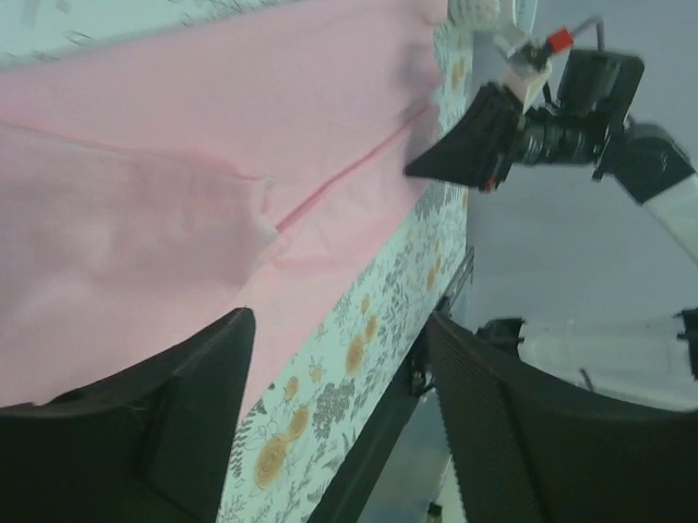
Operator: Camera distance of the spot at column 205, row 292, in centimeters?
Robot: 24.4
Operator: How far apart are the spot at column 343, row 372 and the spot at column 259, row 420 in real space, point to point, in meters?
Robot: 0.134
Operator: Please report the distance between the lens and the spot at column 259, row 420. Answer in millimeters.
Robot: 310
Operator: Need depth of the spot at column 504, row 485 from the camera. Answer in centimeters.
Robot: 7.7
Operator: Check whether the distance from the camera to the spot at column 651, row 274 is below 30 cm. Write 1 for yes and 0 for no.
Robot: 0
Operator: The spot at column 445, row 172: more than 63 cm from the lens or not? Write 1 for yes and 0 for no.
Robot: 0
